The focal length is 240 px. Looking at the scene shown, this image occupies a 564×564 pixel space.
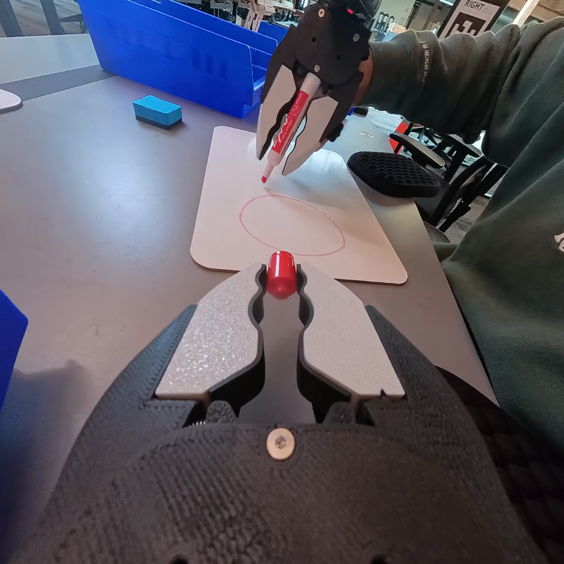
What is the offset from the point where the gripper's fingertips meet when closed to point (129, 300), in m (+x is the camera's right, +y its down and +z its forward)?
(-0.108, 0.022, 0.025)

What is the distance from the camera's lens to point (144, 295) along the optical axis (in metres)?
0.174

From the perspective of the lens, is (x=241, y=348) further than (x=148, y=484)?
Yes

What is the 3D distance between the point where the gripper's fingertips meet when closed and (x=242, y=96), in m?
0.424

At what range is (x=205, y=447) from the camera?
4.9 centimetres

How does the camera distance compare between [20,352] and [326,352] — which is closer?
[326,352]

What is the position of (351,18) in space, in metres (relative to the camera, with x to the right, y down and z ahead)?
(0.066, -0.252, 0.226)

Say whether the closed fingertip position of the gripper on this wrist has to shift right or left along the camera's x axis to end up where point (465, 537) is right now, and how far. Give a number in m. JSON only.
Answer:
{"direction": "right", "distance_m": 0.030}

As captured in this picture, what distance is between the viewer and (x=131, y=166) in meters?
0.270

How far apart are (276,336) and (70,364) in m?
0.126

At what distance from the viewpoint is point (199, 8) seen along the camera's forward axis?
2976 millimetres

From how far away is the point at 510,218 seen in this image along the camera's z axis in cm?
24.7

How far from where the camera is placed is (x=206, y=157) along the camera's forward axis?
12.80 inches

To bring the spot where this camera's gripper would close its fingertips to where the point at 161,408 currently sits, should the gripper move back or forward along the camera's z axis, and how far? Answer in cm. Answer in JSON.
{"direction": "back", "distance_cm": 8.4}

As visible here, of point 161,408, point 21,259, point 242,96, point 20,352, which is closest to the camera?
point 161,408

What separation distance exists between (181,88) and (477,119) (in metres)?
0.494

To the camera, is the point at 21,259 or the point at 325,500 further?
the point at 21,259

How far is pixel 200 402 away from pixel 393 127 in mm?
2285

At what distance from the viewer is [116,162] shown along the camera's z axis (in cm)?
26.6

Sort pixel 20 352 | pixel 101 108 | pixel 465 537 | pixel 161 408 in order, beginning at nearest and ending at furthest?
pixel 465 537 → pixel 161 408 → pixel 20 352 → pixel 101 108

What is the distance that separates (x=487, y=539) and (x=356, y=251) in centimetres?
25.1

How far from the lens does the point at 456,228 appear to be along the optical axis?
2.036 meters

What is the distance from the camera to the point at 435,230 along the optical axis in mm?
537

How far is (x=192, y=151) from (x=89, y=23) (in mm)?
309

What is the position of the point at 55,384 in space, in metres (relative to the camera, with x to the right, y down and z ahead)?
(-0.124, 0.056, 0.129)

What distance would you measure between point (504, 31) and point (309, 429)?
1.686 ft

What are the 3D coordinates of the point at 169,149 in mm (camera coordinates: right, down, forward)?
(-149, -175, 313)
